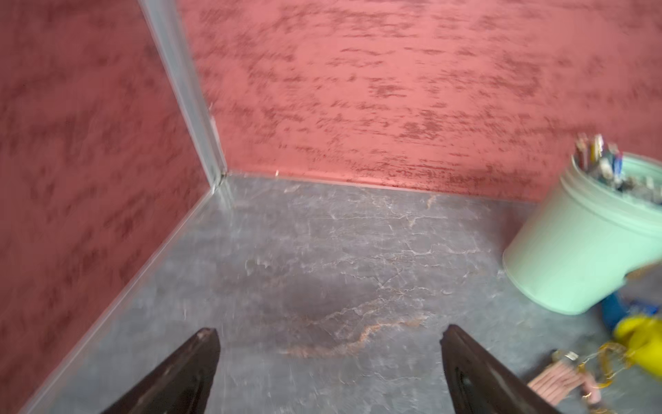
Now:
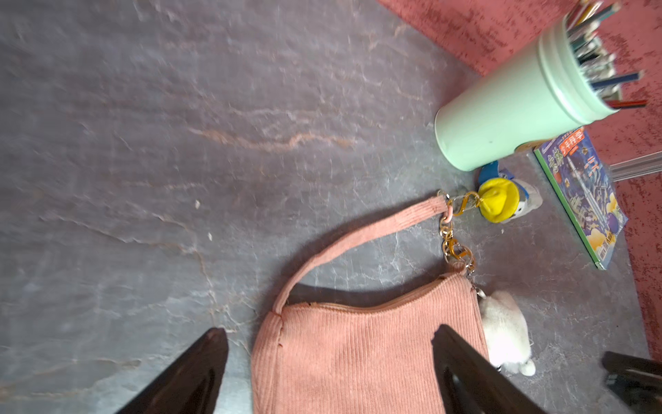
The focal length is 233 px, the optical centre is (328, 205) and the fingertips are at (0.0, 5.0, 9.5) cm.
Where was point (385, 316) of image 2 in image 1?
out of view
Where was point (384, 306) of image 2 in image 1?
out of view
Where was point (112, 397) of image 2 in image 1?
out of view
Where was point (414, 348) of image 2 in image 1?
out of view
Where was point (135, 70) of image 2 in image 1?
[243, 312]
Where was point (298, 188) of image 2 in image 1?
[379, 391]
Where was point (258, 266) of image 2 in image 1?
out of view
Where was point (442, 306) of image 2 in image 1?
out of view
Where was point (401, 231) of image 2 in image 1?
out of view
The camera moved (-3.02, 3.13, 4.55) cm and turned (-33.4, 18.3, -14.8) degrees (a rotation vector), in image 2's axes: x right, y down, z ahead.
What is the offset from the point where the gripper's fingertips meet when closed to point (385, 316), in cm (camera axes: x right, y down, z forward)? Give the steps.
In image 1: out of view, so can't triangulate
Depth by eye ≈ 22.9 cm
Right of the camera ≈ 5.6 cm
Down from the camera ≈ 10.2 cm
From the fingertips = (right, down, depth) - fingertips = (5.6, 10.2, 22.9) - (0.0, 5.0, 9.5) = (5.6, 5.2, 13.4) cm
Between the fingers? no
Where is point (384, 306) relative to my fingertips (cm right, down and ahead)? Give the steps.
In image 1: out of view, so can't triangulate
Depth by eye ≈ 24.0 cm
Right of the camera ≈ 5.8 cm
Down from the camera ≈ 9.7 cm
From the fingertips = (right, down, depth) - fingertips = (5.8, 9.7, 24.0) - (0.0, 5.0, 9.5) = (5.8, 4.7, 14.5) cm
Between the fingers? no
